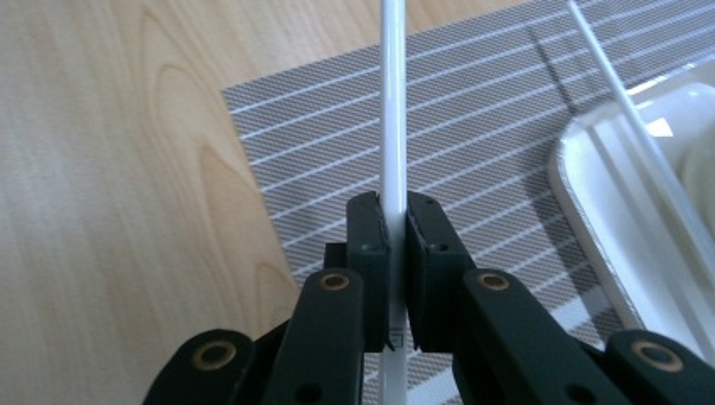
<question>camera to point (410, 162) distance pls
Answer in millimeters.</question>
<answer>172 mm</answer>
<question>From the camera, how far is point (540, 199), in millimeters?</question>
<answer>179 mm</answer>
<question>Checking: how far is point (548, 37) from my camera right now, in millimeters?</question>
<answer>201 mm</answer>
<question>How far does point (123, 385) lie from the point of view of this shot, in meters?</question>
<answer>0.135 m</answer>
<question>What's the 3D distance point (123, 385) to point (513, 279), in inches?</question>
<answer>5.6 in</answer>
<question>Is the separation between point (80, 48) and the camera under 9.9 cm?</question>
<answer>No</answer>
